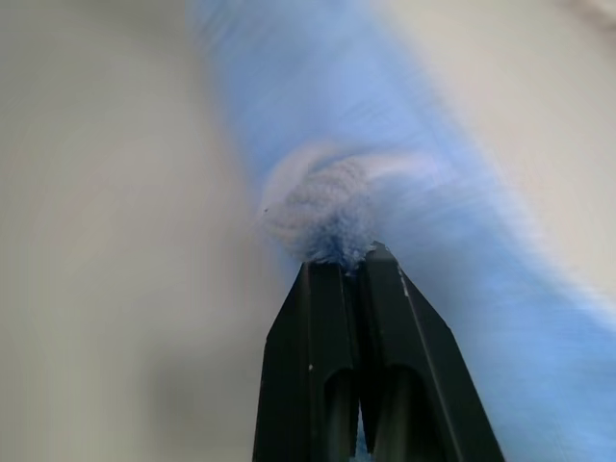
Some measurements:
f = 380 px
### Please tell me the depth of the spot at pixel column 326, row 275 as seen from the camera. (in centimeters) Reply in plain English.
The camera is separated from the spot at pixel column 326, row 275 by 7 cm.

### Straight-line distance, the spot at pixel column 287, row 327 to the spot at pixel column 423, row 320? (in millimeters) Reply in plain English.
The distance from the spot at pixel column 287, row 327 to the spot at pixel column 423, row 320 is 24 mm.

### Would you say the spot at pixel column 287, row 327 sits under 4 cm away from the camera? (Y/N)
N

